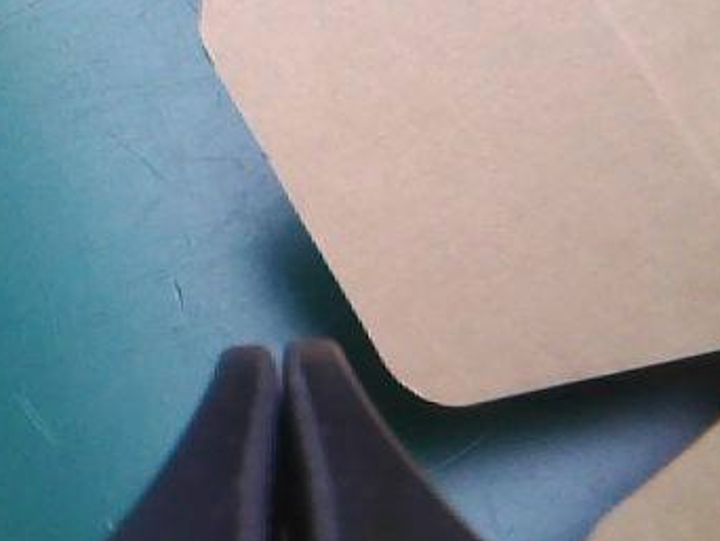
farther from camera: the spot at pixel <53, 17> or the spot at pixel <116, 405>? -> spot at pixel <53, 17>
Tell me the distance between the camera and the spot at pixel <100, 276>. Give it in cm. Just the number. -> 32.4
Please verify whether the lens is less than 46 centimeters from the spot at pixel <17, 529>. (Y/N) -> Y
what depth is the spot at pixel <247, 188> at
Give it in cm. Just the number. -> 33.7
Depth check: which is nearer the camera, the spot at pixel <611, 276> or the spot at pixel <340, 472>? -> spot at pixel <340, 472>
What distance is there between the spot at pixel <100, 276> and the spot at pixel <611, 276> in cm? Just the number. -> 16.3
